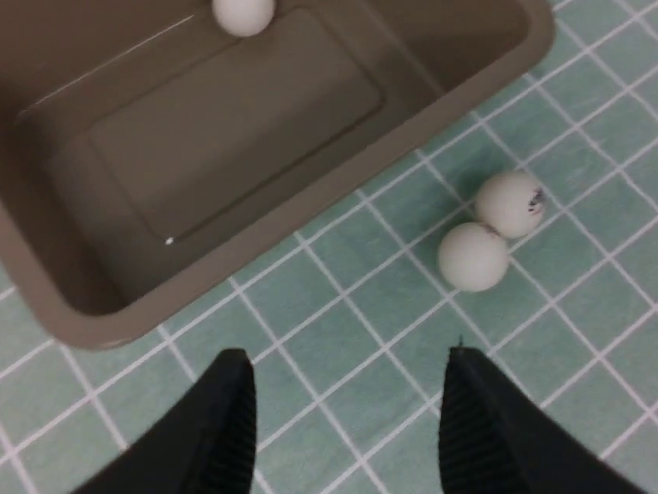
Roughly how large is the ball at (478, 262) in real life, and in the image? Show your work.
Physical size ≈ 3.8 cm
Edges: (443, 239), (502, 278)
Size in the image = √((502 − 443)² + (278 − 239)²) = 71 px
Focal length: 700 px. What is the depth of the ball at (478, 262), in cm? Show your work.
Distance = focal length × physical size / size in the image = 700 × 3.8 / 71 = 37.5 cm
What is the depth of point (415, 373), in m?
0.39
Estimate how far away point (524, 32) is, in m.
0.38
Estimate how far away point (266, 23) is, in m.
0.45
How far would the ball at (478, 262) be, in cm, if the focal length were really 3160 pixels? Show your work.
Distance = focal length × physical size / size in the image = 3160 × 3.8 / 71 = 169.1 cm
